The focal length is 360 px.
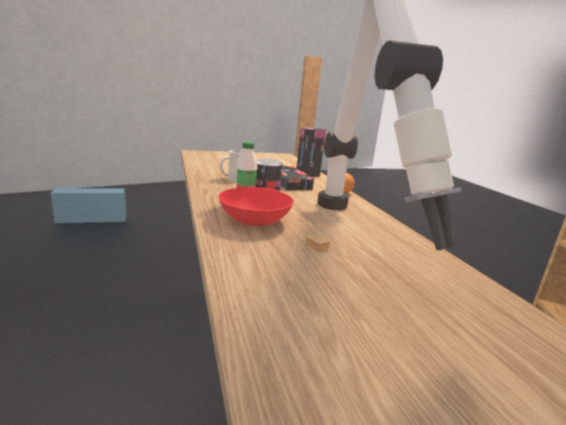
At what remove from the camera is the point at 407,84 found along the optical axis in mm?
485

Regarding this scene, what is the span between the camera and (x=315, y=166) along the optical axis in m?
1.268

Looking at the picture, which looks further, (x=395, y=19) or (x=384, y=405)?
(x=395, y=19)

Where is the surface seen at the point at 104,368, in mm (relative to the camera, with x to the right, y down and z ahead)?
(-766, 671, 1528)

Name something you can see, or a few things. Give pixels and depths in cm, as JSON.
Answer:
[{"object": "box", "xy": [295, 179], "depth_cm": 108.7}, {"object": "bowl", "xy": [256, 202], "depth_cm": 88.7}, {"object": "bottle", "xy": [247, 166], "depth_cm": 87.8}]

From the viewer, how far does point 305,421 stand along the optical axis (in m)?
0.340

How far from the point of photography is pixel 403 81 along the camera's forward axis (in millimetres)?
486

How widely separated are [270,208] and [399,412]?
1.892 feet

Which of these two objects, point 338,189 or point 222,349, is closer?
point 222,349

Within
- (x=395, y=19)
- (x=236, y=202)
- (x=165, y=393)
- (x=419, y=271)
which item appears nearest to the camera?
(x=395, y=19)

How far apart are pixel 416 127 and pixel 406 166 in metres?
0.053

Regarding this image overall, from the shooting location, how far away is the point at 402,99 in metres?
0.491

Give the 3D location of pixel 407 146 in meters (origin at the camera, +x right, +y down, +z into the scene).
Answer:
(0.170, -0.090, 0.486)

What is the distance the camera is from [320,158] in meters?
1.271

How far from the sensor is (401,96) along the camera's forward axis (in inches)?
19.35

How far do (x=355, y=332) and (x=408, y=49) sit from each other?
384 millimetres

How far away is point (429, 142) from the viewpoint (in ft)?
1.540

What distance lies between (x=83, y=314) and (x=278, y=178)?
59.41 inches
